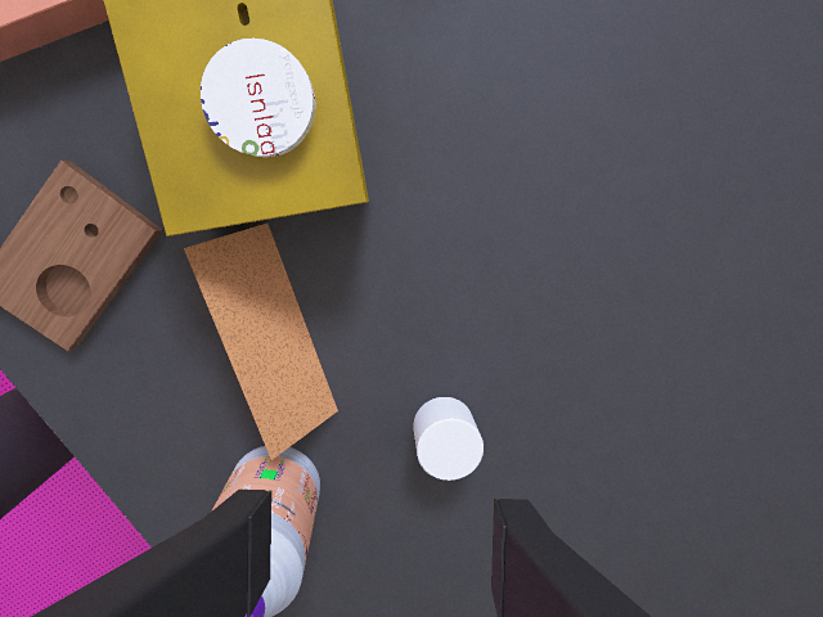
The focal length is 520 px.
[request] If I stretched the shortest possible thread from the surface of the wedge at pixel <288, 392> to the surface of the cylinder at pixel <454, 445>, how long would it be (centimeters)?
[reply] 4.8
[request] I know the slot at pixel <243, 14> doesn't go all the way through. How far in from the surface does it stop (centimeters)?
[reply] 0.8
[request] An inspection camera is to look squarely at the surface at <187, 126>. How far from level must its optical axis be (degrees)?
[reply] 90
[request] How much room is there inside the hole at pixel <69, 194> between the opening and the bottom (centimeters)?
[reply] 0.4
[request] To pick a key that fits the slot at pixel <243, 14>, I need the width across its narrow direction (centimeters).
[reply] 0.4
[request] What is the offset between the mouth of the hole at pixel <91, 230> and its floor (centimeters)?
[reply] 0.6
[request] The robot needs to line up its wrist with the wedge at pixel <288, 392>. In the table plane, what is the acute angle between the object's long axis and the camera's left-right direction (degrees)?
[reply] 72
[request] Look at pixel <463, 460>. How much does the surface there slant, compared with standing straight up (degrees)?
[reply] 90
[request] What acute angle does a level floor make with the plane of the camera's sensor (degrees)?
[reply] 12
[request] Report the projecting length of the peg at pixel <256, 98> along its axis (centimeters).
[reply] 1.0
